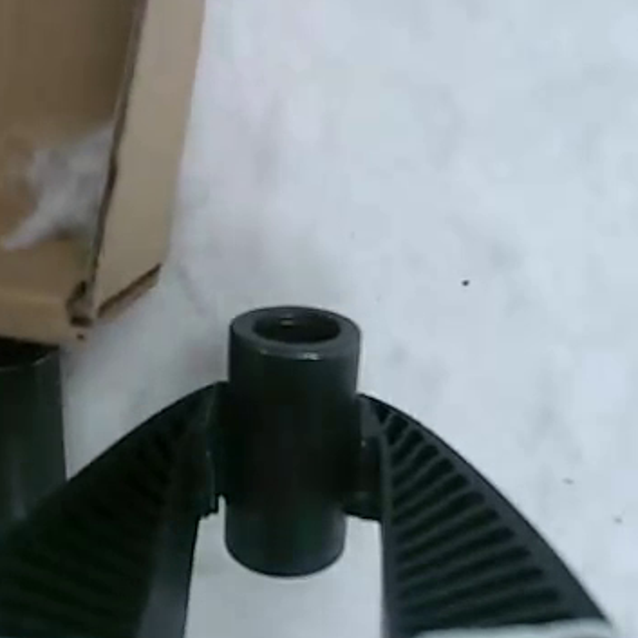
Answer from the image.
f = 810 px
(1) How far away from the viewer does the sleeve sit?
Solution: The sleeve sits about 10.9 cm away.
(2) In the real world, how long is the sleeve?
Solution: My estimate is 3.9 cm.
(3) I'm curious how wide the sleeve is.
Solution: Around 2.1 cm across.
